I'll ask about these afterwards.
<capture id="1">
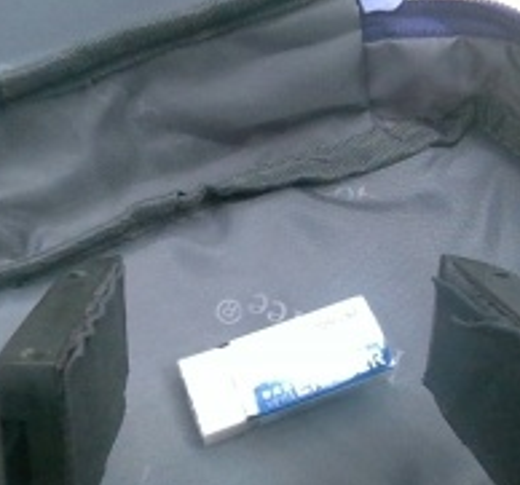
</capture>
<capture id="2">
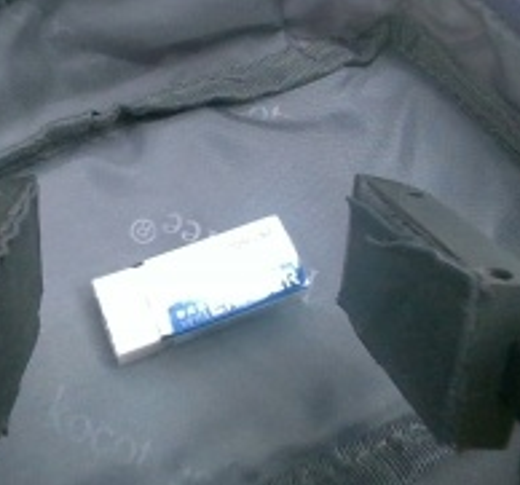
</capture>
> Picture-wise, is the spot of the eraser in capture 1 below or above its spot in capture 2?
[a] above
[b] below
b
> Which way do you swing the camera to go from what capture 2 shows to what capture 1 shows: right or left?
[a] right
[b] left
b
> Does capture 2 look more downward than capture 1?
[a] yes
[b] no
a
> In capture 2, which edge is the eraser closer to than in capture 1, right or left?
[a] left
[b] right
a
